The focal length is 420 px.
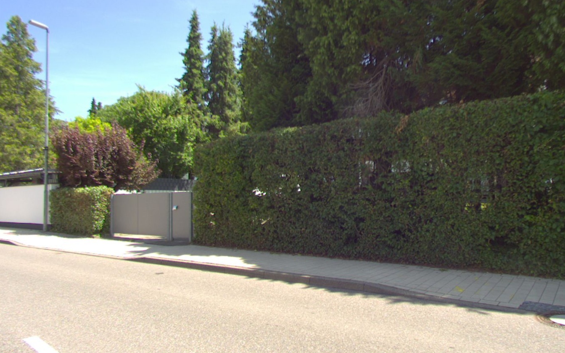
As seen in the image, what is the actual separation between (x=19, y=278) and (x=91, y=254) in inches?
135

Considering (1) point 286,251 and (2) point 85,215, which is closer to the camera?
(1) point 286,251

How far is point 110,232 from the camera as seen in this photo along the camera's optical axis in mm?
15662

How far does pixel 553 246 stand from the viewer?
236 inches

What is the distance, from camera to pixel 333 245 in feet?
28.6

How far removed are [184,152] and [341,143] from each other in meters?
14.8

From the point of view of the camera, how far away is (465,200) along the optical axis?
6.77 meters

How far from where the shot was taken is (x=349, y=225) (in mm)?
8448

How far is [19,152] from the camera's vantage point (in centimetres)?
2531

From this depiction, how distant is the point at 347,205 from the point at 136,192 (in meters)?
11.9

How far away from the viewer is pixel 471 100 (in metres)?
8.25

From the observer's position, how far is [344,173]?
856 cm

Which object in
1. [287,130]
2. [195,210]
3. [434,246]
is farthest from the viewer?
[195,210]

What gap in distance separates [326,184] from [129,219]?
28.7ft

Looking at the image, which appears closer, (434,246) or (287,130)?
(434,246)

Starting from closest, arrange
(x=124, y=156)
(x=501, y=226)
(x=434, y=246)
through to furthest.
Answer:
(x=501, y=226)
(x=434, y=246)
(x=124, y=156)

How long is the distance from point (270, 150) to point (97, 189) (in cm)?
1031

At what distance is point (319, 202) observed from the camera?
9.24 metres

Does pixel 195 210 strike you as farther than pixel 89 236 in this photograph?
No

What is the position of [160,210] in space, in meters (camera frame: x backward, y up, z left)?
(-13.79, -1.07, 3.85)

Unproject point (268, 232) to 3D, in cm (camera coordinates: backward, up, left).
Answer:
(-980, -126, 30)

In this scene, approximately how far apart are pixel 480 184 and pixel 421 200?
1.05m

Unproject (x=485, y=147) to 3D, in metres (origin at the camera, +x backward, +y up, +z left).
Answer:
(-6.61, 0.47, -3.33)
